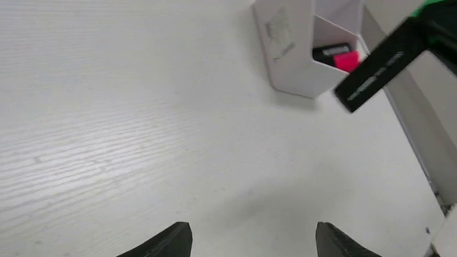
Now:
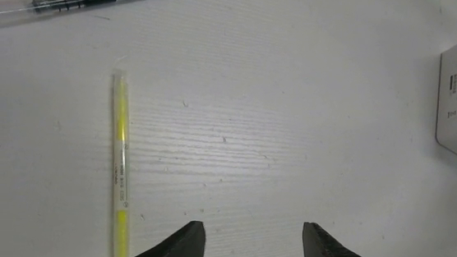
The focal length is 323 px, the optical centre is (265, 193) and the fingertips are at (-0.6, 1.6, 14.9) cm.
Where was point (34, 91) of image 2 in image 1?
out of view
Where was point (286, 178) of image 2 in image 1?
[128, 174]
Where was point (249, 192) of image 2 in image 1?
[89, 203]
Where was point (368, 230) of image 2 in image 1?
[233, 192]
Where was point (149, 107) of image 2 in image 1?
out of view
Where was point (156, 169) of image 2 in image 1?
out of view
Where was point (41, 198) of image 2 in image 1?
out of view
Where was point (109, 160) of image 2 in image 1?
out of view
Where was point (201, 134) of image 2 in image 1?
[3, 162]
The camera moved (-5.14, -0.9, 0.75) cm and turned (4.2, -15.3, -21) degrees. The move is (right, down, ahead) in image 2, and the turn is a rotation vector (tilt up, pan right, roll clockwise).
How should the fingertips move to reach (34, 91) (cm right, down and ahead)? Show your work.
Same point in image 1: out of view, so can't triangulate
Depth: about 20.3 cm
Right of the camera: about -14.7 cm
Down from the camera: about -6.5 cm
Offset = (right, down, depth) - fingertips = (-14.7, -6.5, 20.3) - (-0.6, 1.6, 14.9) = (-14.1, -8.1, 5.4) cm
Would closing now pinch that exact spot? no
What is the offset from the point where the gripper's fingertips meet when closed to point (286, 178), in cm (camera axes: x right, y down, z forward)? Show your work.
Same point in image 1: (128, 174)
Lens distortion: small
With the camera's turn undone = (128, 174) rotated by (-4.2, 15.3, 21) degrees = (230, 168)
Parallax in x = 230 - 286 = -56 px
Pixels from centre = 230 - 265 = -35 px
Depth = (focal length * move right - pixels from centre * move ahead) / parallax = (323 * (-5.14) - (-35) * 0.75) / (-56) = (-1660.22 - (-26.25)) / (-56) = -1633.97 / (-56) = 29.2 cm
Right of the camera = (x - centre x) * depth / focal length = (286 - 265) * 29.2 / 323 = 1.9 cm
Down from the camera = (y - centre y) * depth / focal length = (178 - 193) * 29.2 / 323 = -1.4 cm
Offset = (right, down, depth) - fingertips = (1.9, -1.4, 29.2) - (-0.6, 1.6, 14.9) = (2.5, -3.0, 14.3) cm
Would closing now pinch that exact spot? no
